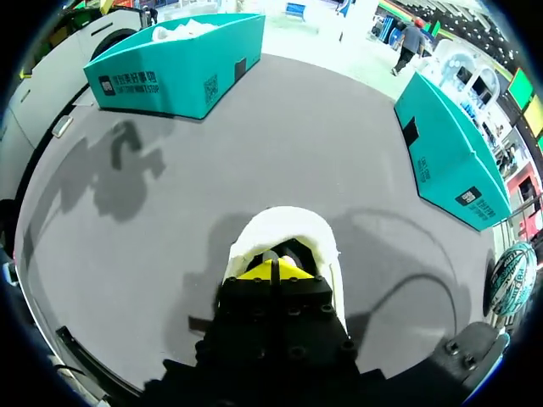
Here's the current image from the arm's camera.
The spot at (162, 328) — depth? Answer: 127 millimeters
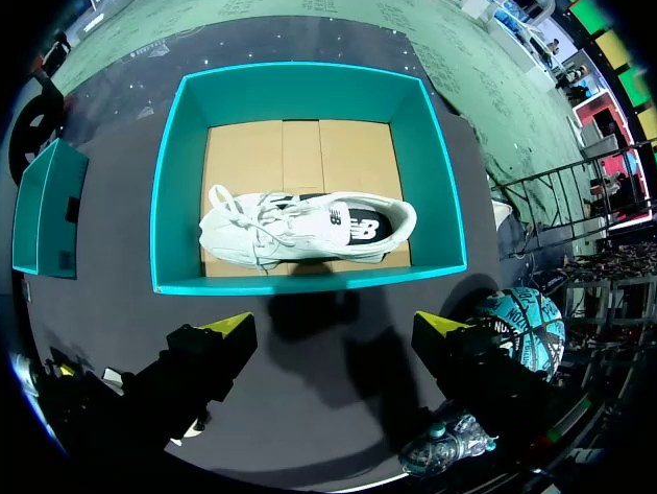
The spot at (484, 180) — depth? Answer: 433 millimeters
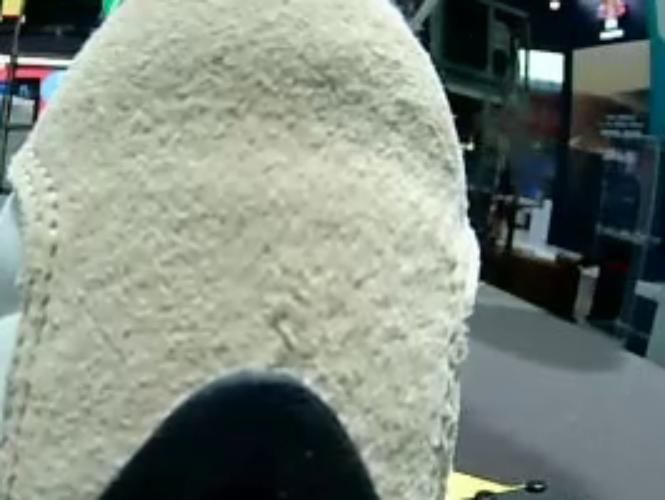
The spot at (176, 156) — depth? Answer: 60 millimeters
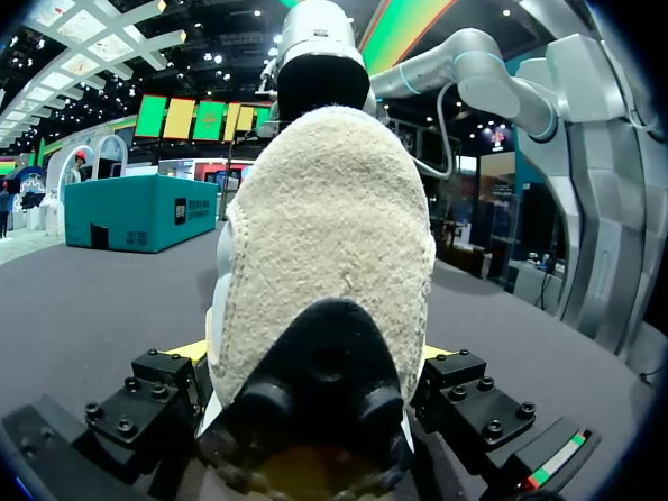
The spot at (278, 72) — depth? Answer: 130 millimeters
